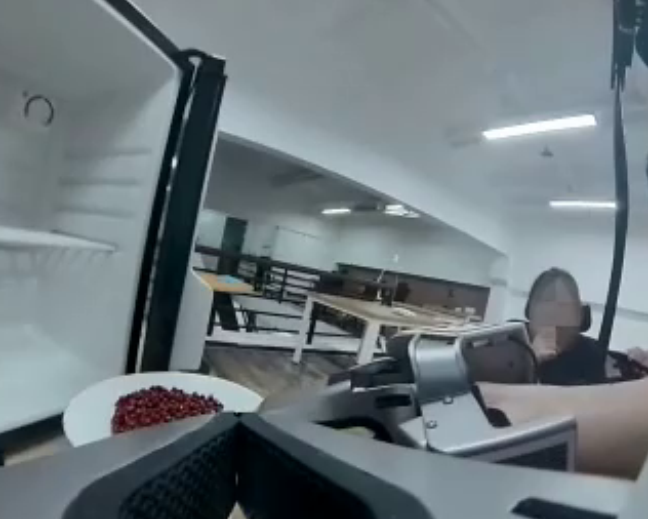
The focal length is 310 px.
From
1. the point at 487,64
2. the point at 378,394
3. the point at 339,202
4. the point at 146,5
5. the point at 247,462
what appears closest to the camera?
the point at 247,462

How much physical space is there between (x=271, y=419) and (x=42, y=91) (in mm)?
521

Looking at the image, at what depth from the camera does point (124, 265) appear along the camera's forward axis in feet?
1.044

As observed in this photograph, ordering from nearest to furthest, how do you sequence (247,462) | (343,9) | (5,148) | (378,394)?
(247,462), (378,394), (5,148), (343,9)

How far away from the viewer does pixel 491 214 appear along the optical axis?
5.394 meters

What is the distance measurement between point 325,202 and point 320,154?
139.2cm

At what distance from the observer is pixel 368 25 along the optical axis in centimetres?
283.3

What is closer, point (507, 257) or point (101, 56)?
point (101, 56)

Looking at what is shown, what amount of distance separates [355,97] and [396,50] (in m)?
0.683

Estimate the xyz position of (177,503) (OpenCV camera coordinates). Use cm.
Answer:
(-3.6, 6.8, 6.5)

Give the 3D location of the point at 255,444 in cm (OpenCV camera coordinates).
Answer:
(-1.9, 6.0, 9.0)

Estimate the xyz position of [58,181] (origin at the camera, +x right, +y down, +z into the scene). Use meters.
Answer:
(-0.387, -0.123, 0.346)

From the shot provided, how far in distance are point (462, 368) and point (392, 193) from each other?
4189 mm

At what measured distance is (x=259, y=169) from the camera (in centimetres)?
424.4

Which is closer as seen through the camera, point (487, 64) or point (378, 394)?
point (378, 394)

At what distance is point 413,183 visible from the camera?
4311mm

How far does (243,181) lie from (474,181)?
141.10 inches

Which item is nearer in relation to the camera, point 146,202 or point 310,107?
point 146,202

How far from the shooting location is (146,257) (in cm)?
33.3

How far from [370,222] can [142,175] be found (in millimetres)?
5083

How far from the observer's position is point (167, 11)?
2184mm

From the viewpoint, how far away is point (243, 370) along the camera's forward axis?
2515 mm

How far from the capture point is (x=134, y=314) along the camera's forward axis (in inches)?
12.79
